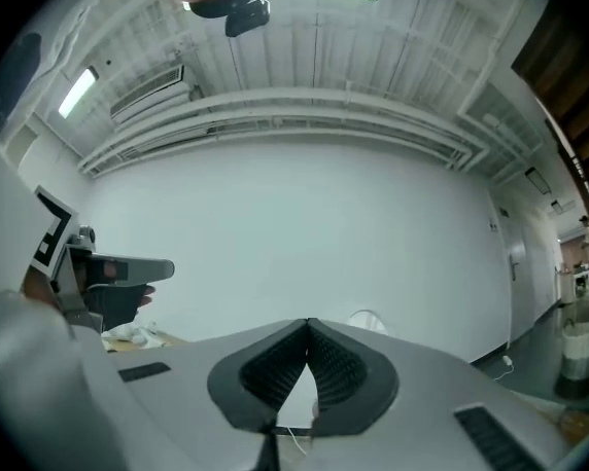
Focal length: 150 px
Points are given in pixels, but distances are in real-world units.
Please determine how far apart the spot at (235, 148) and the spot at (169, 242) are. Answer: 108.0 centimeters.
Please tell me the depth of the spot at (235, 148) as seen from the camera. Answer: 144.4 centimeters.
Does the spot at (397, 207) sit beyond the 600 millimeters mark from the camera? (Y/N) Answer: Y.
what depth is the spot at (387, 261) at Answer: 98.1 centimeters.
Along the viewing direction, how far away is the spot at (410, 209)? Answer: 112.1 centimeters.
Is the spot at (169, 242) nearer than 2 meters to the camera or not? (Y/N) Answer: Y.
